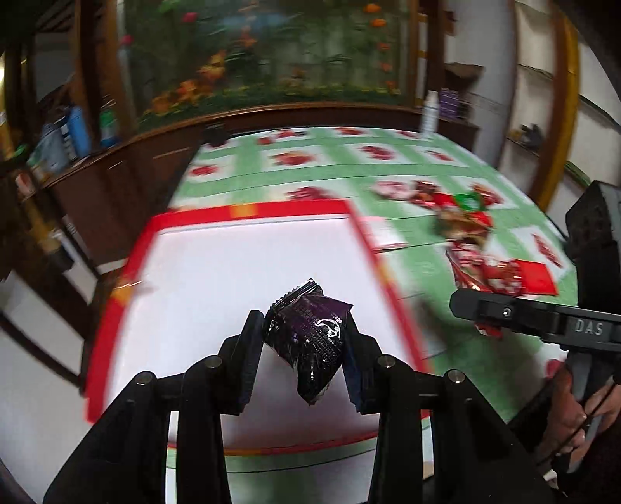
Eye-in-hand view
| camera-to-dark purple snack packet at <306, 337> distance | 0.092 m |
| the red-rimmed white tray at <248, 211> distance to camera | 0.291 m |
| far object the white bottle at <429, 113> vs the spot at <285, 87> | The spot at <285, 87> |
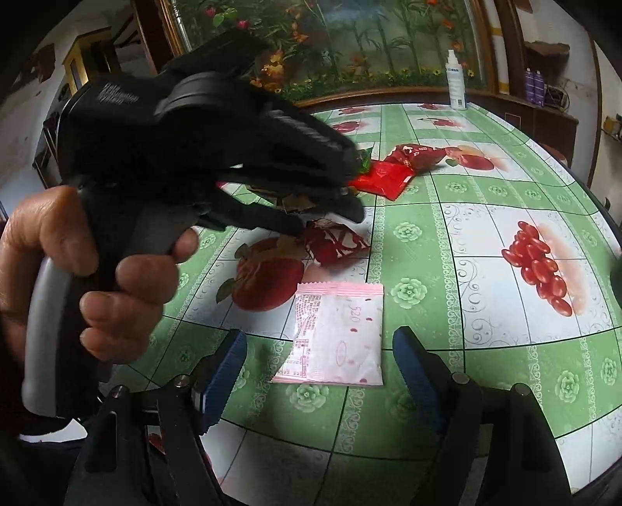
| camera-to-spot at <416, 111> distance | 0.449 m |
| the spot at <371, 450> distance to camera | 0.084 m |
| far object the spot at <360, 445> vs the pink packet at <334, 335> | The pink packet at <334, 335> |
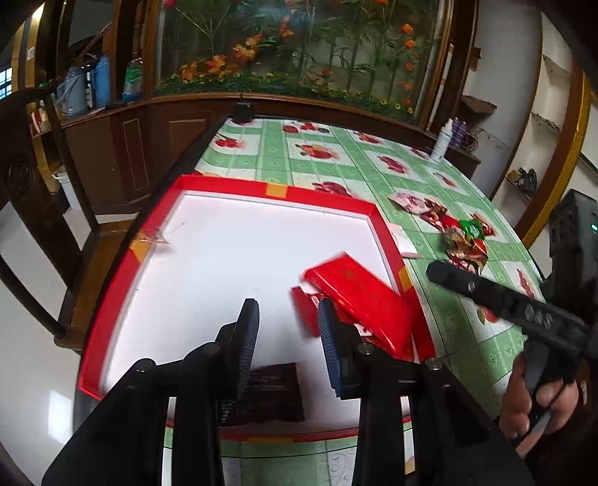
| camera-to-red-rimmed white cardboard tray at <232, 186> distance | 0.277 m |
| the spot at <168, 182> distance to camera | 0.299 m |
| far object the spot at <104, 320> vs the spot at <261, 242> | The spot at <261, 242> |
